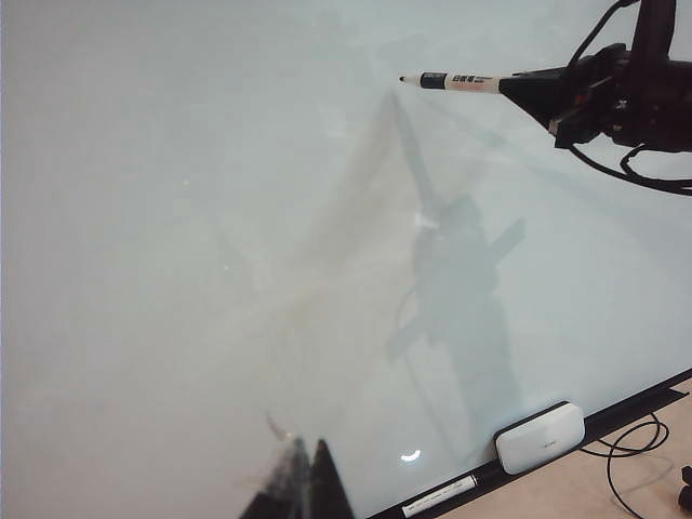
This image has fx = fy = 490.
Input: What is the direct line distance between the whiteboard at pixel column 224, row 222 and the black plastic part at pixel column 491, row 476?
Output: approx. 498 mm
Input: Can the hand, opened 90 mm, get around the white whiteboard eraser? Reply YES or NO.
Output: YES
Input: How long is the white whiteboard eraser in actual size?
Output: approx. 133 mm
